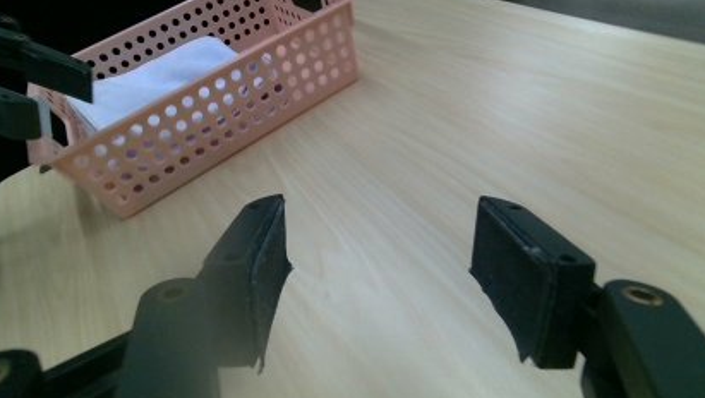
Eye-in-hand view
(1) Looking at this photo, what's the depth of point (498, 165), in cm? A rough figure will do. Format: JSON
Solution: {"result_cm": 28}
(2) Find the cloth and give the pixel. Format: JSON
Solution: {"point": [168, 67]}
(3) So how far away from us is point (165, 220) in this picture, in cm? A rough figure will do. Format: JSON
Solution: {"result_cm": 32}
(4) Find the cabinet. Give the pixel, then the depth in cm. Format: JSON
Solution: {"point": null, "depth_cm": null}
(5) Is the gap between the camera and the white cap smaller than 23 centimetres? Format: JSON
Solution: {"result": null}
